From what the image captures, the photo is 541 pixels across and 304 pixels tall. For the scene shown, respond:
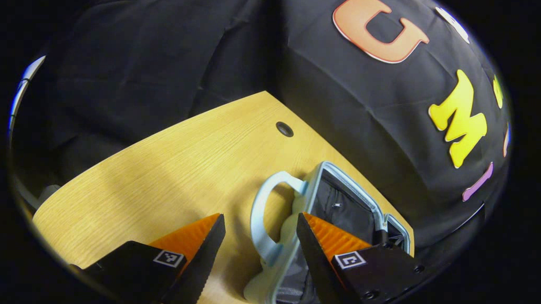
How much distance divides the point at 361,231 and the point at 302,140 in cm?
29.3

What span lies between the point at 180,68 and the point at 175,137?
37.4 cm

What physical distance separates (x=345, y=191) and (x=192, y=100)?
0.580 meters

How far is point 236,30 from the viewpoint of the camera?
388mm

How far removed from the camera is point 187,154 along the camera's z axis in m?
0.208

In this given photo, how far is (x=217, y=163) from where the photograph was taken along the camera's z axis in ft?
0.758

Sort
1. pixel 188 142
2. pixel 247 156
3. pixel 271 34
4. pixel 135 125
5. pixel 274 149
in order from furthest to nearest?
pixel 135 125 > pixel 271 34 > pixel 274 149 > pixel 247 156 > pixel 188 142

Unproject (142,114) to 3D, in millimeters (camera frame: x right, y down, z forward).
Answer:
(-467, -151, 463)

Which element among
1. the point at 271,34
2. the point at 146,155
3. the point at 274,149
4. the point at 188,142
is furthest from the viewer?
the point at 271,34

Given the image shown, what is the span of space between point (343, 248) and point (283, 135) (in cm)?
32.7

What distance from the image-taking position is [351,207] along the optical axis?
10.98 inches

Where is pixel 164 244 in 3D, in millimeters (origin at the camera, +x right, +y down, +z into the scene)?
(-68, 69, 76)

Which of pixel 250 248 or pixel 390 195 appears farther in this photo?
pixel 390 195

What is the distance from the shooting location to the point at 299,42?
389 mm

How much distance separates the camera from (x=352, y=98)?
43.3 centimetres

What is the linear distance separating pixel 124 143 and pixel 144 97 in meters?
0.269

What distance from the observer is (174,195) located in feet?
0.531

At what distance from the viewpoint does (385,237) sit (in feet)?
0.761

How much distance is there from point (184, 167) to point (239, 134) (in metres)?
0.134

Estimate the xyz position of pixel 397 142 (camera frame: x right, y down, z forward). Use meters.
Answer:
(0.422, -0.033, 0.433)

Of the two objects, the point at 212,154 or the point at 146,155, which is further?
the point at 212,154

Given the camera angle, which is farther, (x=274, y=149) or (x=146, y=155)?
(x=274, y=149)

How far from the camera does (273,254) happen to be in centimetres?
14.2
